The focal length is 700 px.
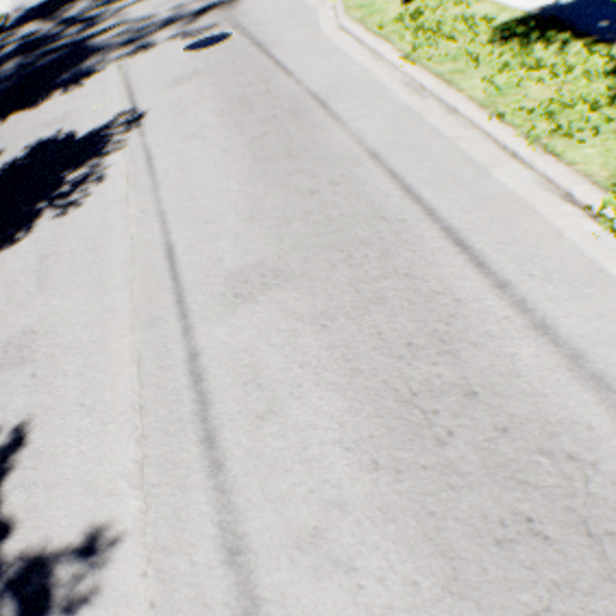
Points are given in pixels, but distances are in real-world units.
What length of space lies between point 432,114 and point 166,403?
5757 mm

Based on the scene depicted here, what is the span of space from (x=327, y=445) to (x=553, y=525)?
5.08ft

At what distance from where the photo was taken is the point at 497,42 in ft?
35.9

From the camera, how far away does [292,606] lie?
13.3ft

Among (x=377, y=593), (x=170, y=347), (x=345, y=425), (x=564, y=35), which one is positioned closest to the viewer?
(x=377, y=593)

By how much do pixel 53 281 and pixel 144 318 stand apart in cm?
180

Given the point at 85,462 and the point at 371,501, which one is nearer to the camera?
the point at 371,501

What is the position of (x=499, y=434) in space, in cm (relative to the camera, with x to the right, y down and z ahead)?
(126, 88, 493)

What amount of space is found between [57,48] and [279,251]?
1503 cm

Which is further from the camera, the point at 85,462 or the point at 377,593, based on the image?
the point at 85,462

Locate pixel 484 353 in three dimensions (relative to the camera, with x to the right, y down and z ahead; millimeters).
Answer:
(1309, 377, 5635)

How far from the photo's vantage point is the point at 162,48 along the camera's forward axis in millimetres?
16093

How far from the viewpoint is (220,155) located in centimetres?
1010

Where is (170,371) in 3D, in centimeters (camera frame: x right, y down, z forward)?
(-125, 58, 617)

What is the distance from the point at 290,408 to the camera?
18.0 ft

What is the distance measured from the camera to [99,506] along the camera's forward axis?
4.96m

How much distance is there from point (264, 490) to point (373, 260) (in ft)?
9.68

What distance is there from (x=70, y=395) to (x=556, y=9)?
370 inches

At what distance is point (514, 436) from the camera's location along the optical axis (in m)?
4.90

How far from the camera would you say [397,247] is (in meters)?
7.15

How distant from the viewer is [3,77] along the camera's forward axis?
18145mm

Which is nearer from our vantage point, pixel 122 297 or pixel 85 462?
pixel 85 462

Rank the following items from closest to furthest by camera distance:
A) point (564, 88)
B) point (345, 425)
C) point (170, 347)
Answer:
point (345, 425) < point (170, 347) < point (564, 88)
